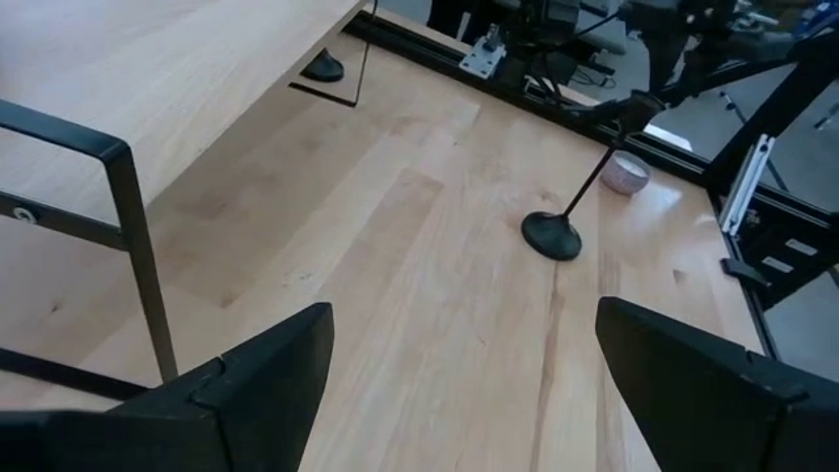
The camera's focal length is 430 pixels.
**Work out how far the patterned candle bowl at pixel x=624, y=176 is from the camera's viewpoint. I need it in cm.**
56.6 cm

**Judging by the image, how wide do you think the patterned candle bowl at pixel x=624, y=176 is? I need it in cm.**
6.0 cm

